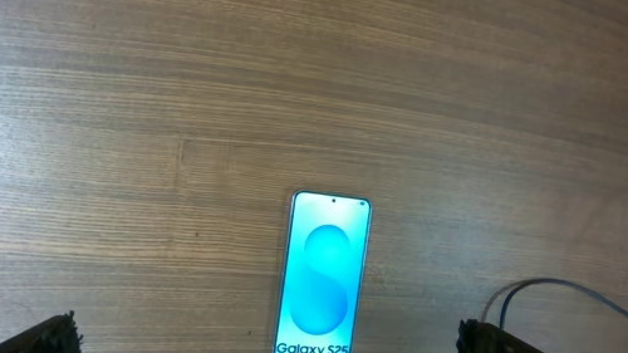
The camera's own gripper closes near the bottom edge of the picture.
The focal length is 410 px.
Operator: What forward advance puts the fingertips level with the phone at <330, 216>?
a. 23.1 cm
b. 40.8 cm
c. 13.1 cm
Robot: a
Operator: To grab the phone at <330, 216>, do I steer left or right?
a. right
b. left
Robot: a
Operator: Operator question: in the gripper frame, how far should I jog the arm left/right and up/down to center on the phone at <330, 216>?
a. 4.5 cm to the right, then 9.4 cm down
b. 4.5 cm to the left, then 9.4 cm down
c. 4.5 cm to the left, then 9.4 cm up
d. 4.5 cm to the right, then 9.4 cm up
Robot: a
